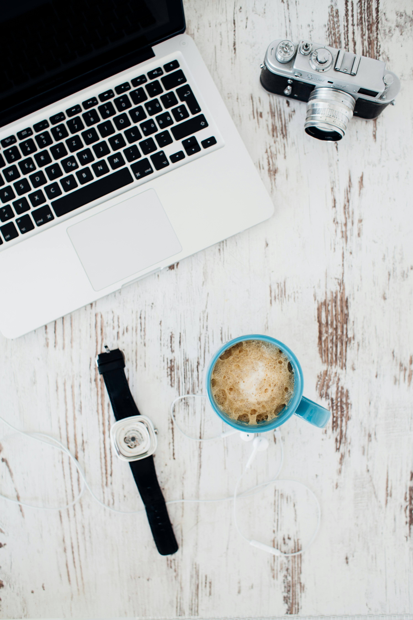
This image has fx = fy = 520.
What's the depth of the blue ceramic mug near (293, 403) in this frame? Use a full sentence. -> Along the camera's viewing axis, the blue ceramic mug near (293, 403) is 48.6 cm out.
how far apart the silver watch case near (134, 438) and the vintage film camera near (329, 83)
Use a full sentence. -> In the real scene, the silver watch case near (134, 438) and the vintage film camera near (329, 83) are separated by 40.9 cm, point to point.
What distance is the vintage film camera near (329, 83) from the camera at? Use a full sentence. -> The vintage film camera near (329, 83) is at a depth of 51.4 cm.
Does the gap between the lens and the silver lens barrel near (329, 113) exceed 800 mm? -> no
